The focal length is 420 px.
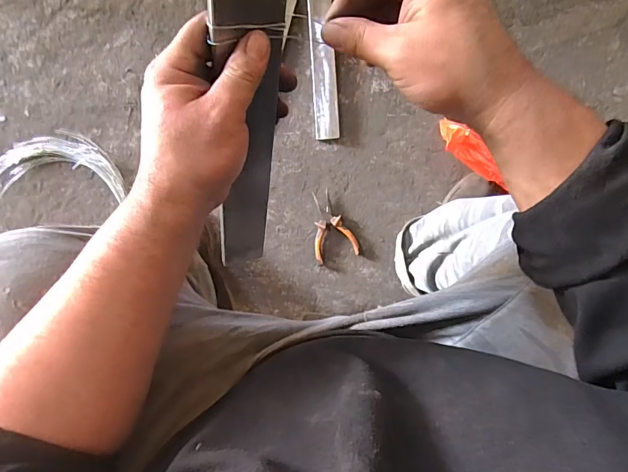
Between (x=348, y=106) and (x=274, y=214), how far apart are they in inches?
10.60

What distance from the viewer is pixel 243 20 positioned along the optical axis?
0.905 feet

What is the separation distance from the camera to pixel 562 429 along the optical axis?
22.7 centimetres

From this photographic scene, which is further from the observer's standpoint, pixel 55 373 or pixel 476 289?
pixel 476 289

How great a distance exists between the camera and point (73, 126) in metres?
0.910

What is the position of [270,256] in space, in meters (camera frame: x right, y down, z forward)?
(-0.091, 0.043, 0.891)

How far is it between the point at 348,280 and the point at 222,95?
2.129 feet

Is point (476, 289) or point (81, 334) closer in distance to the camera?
point (81, 334)

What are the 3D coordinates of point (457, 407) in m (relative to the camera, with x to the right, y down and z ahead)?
(0.094, 0.113, 0.277)

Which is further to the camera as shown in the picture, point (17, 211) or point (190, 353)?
point (17, 211)

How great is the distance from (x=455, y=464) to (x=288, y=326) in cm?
28.3

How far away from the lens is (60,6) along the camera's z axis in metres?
0.896

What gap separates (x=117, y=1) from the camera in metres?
0.882

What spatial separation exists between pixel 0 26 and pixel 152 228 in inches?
36.93

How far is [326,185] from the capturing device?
877 mm

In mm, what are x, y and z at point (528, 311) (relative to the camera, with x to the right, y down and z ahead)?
(199, 70, 386)

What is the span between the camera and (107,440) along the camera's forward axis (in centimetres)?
31.1

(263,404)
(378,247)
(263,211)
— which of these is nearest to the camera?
(263,404)

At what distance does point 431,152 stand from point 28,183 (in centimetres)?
85.2

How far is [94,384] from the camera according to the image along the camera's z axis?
0.954 feet

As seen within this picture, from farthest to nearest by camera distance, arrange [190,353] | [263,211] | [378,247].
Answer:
[378,247] → [263,211] → [190,353]

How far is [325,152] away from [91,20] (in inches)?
21.99

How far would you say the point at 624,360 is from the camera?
0.937 ft
